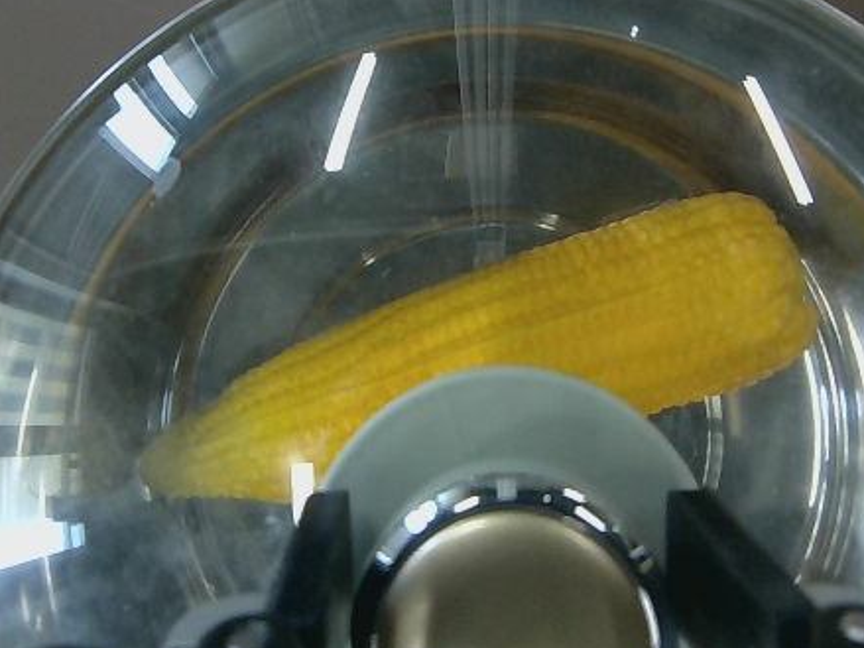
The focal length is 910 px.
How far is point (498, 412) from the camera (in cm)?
16.0
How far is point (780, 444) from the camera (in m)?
0.25
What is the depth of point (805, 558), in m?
0.24
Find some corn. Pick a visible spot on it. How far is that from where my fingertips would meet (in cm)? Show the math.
Where the fingertips would meet: pixel (512, 535), depth ≈ 16.0 cm
Corn: pixel (672, 306), depth ≈ 22.0 cm
Ahead = object depth - fingertip depth = 22.0 - 16.0 = 6.0 cm
Right of the fingertips ≈ 4.3 cm
Down from the fingertips ≈ -3.3 cm
Distance = √(ahead² + right² + down²) = √(6.0² + 4.3² + (-3.3)²) = 8.1 cm
